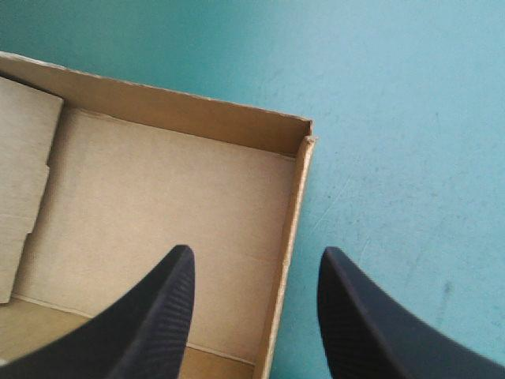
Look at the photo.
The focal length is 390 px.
(1) How far apart sideways are the gripper tips and the box at (156, 169), and in what direction? Round it.
Solution: 9 cm left.
(2) how far in front of the tool tip is the box at (156, 169), along the approach
Round it.
Solution: 24 cm.
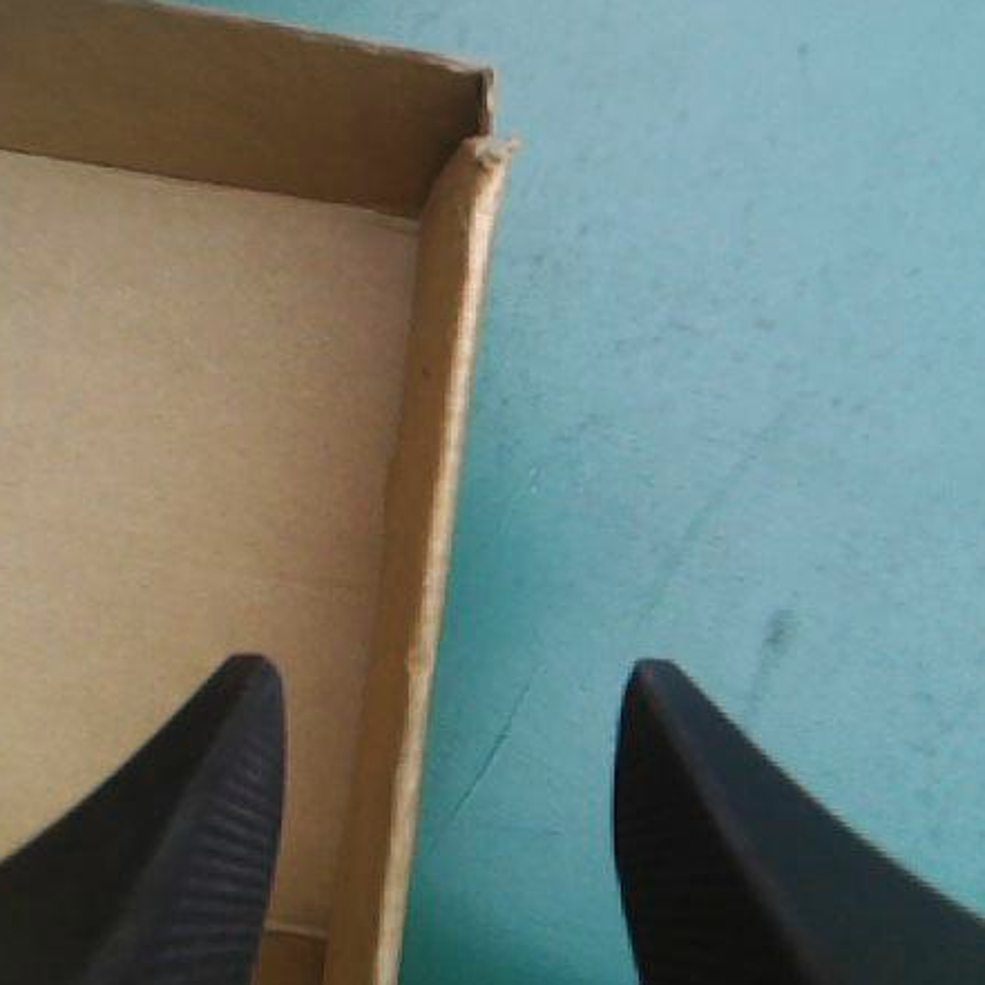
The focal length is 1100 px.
(3) How far apart sideways are the gripper tips and the box at (106, 280), and in what direction? Round it.
Solution: 8 cm left.
(4) how far in front of the tool tip is the box at (106, 280), along the approach
Round it.
Solution: 16 cm.
